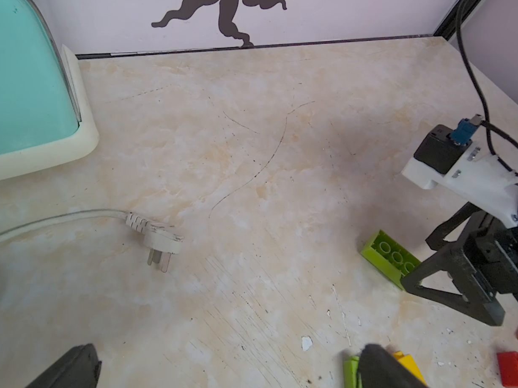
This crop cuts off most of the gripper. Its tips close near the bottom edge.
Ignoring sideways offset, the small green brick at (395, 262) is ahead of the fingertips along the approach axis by 19.5 cm.
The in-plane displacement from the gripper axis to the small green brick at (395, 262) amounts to 19.7 cm right and 11.5 cm down.
